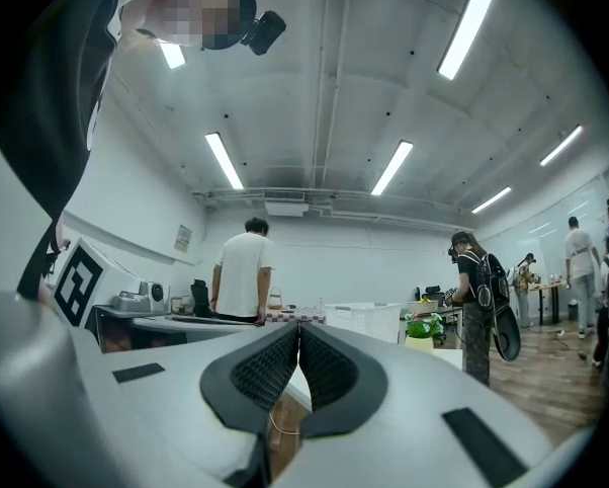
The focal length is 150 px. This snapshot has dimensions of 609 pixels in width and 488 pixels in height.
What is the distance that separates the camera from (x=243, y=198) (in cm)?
321.5

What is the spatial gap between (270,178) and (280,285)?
2347 millimetres

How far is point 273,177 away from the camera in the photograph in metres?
3.12

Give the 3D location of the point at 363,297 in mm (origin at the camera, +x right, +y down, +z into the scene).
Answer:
(1331, 1191, 3222)

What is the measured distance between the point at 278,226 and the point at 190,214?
210.7cm

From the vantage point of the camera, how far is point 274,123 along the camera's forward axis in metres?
1.97

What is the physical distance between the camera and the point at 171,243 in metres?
2.45

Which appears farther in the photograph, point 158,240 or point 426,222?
point 426,222

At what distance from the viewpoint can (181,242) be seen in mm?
2736

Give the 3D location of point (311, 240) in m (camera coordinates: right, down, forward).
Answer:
(0.154, -0.082, 3.561)

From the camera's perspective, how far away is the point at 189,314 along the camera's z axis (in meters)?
2.37

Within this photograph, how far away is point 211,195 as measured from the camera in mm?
2786

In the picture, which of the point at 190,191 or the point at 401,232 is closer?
the point at 190,191

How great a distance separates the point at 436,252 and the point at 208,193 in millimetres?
5870

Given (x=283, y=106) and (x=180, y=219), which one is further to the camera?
(x=180, y=219)

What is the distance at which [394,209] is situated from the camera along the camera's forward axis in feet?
12.15

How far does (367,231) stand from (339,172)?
1583mm

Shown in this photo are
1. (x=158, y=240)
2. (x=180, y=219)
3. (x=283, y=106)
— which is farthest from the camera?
(x=180, y=219)

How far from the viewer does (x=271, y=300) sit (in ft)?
7.36

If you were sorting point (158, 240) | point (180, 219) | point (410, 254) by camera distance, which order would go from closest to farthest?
point (158, 240) < point (180, 219) < point (410, 254)

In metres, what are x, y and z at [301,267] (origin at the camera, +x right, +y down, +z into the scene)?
(-0.056, 0.531, 3.374)

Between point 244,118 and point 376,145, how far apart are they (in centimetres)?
230.9

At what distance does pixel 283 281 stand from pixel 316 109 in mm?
3211
